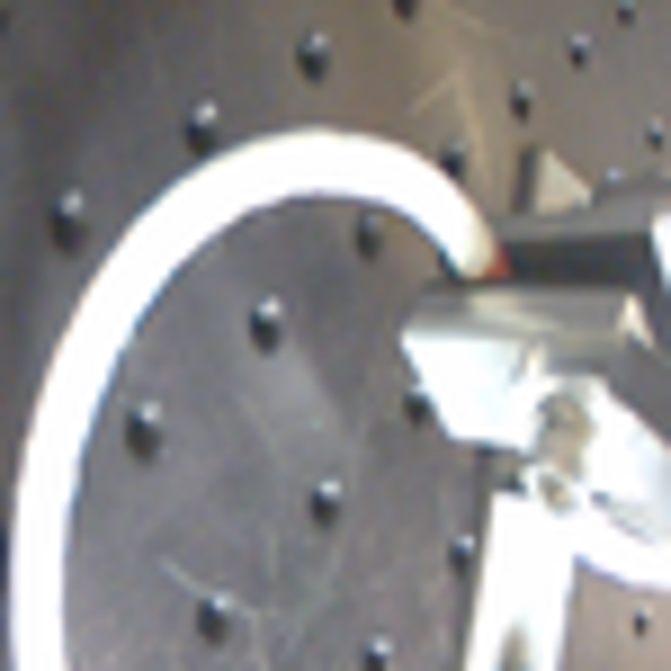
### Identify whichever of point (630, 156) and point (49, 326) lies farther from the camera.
point (630, 156)

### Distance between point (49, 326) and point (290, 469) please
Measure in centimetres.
4.5 cm

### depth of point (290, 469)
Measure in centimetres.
15.4 cm

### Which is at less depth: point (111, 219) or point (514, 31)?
point (111, 219)

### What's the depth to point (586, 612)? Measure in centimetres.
20.6 cm

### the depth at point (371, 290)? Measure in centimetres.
16.7 cm

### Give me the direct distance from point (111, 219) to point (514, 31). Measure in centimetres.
10.1 cm

